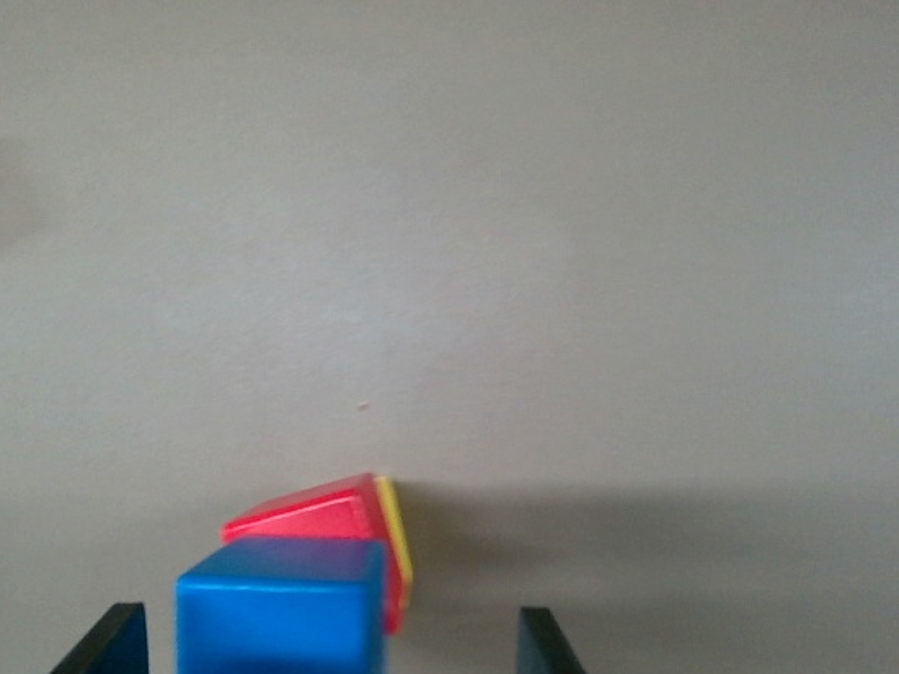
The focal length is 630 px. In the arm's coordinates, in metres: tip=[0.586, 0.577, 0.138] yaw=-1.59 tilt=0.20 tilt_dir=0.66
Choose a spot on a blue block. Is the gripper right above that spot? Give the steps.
Blue block: at (281, 637)
Going straight down, the gripper lands at: (339, 624)
Gap right in the picture ≈ -0.009 m
Gap up in the picture ≈ 0.004 m
Picture right, in the arm's axes = (cos(yaw), sin(yaw)) = (cos(-1.59), sin(-1.59)) = (-0.019, -1.000)
Picture up, in the arm's axes = (-sin(yaw), cos(yaw)) = (1.000, -0.019)
Move = gap right × picture right + gap up × picture up = -0.009 × (-0.019, -1.000) + 0.004 × (1.000, -0.019) = (0.004, 0.009) m
Goal = tip + move = (0.586, 0.577) + (0.004, 0.009) = (0.590, 0.586) m
Length of the move = √(0.004² + 0.009²) = 0.010 m
Lined up (within 0.02 m)? 0.010 < 0.02, so yes
